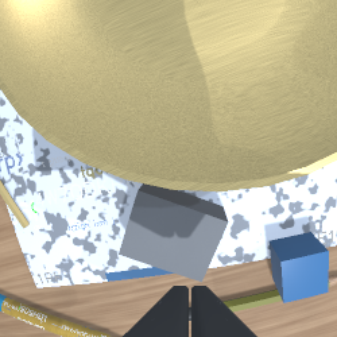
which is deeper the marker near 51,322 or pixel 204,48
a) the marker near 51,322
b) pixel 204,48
a

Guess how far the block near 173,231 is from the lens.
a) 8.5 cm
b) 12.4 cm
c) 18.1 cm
b

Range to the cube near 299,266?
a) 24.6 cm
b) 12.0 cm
b

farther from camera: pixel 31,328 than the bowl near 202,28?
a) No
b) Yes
b

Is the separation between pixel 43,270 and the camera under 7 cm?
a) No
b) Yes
a

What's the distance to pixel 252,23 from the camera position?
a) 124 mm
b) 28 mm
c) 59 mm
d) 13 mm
a

